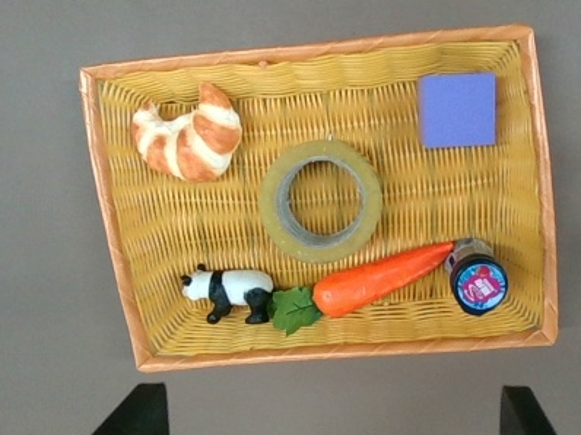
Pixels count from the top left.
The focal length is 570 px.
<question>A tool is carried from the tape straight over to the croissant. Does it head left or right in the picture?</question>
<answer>Left</answer>
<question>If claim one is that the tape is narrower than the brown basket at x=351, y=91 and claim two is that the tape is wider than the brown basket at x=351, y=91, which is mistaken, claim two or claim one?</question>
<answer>Claim two</answer>
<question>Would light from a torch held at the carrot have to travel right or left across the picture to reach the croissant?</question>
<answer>Left</answer>
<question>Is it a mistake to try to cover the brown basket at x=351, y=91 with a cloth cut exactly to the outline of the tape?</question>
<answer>Yes</answer>
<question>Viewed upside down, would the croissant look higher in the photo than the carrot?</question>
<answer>No</answer>
